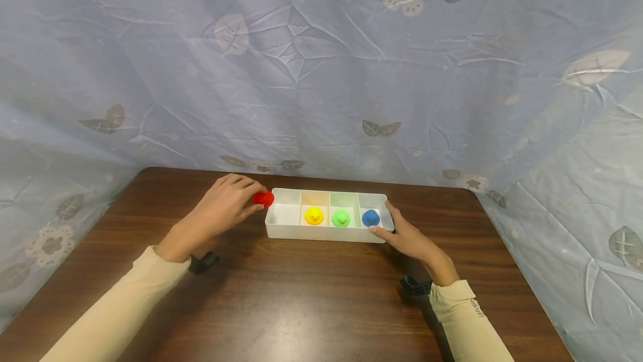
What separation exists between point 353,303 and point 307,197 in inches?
10.89

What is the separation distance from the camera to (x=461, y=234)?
633 millimetres

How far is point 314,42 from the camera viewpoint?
16.30 inches

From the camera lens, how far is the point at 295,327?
0.443 m

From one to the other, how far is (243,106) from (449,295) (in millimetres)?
557

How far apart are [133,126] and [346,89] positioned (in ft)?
1.652

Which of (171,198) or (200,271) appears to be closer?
(200,271)

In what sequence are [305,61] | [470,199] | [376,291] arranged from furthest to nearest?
1. [470,199]
2. [376,291]
3. [305,61]

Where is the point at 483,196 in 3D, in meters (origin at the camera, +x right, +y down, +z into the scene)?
(0.477, 0.052, 0.713)

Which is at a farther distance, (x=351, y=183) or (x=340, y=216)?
(x=351, y=183)

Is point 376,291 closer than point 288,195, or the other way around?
point 376,291

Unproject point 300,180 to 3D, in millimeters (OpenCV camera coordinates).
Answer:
(-67, 0, 754)

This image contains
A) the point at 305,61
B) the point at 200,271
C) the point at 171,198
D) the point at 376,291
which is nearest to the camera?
the point at 200,271

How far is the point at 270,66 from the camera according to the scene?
0.444m

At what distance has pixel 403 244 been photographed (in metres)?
0.486

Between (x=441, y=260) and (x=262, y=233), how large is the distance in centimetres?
38.7

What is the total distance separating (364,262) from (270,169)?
379mm

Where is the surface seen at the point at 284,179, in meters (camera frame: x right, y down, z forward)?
(-0.114, -0.001, 0.739)

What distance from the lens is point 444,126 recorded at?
564 mm

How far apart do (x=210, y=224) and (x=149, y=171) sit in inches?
19.52

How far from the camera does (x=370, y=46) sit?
0.408 m

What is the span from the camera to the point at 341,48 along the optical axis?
1.369 feet

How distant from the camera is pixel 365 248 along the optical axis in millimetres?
571
